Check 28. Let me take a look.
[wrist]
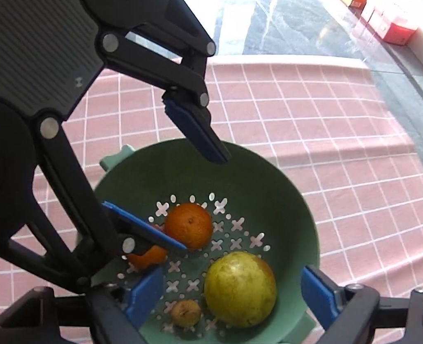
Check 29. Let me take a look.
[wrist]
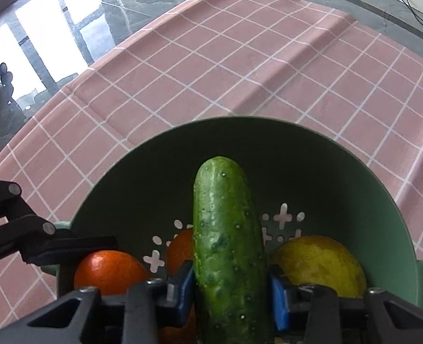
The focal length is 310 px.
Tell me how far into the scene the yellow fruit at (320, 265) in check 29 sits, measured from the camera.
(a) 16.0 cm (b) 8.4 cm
a
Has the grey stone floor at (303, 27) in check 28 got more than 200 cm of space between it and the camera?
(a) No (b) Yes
a
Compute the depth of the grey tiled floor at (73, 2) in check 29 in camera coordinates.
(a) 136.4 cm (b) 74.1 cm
a
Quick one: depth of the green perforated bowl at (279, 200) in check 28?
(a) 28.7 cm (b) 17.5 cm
a
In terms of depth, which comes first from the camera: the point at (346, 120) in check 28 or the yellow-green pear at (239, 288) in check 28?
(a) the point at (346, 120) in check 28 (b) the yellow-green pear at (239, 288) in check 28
b
